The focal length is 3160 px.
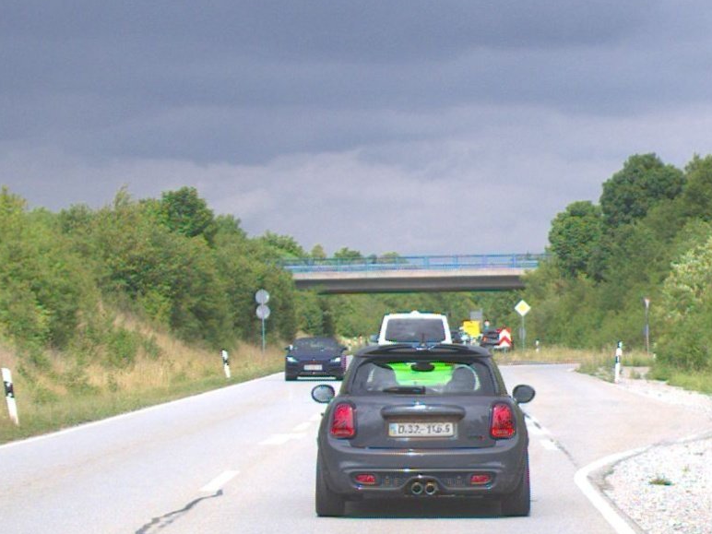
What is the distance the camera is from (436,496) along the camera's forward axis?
24242mm

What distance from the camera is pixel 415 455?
24.2 meters

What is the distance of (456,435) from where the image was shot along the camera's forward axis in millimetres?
24351

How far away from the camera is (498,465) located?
24.2 metres
